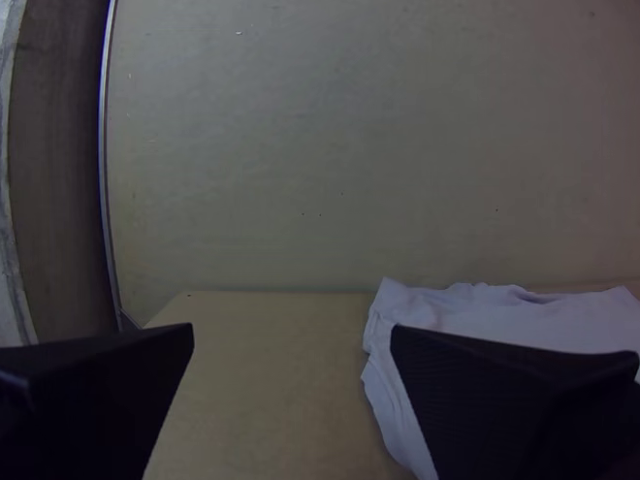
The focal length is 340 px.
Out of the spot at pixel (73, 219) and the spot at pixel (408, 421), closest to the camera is the spot at pixel (408, 421).
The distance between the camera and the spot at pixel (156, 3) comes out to 0.465 m.
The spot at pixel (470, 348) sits 0.068 m from the camera.
